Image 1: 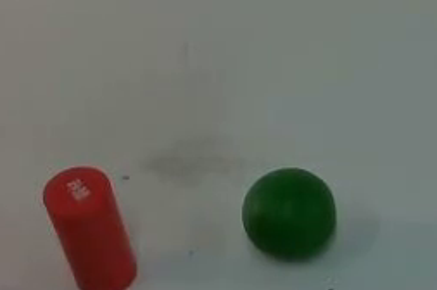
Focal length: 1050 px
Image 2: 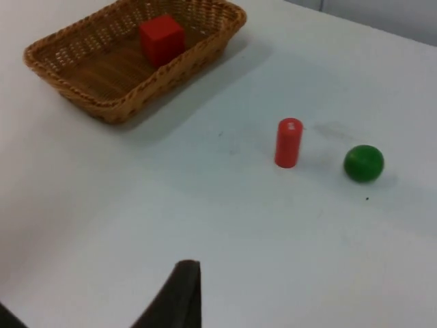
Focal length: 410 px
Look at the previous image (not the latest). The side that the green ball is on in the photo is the right.
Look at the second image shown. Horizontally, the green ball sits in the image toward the right.
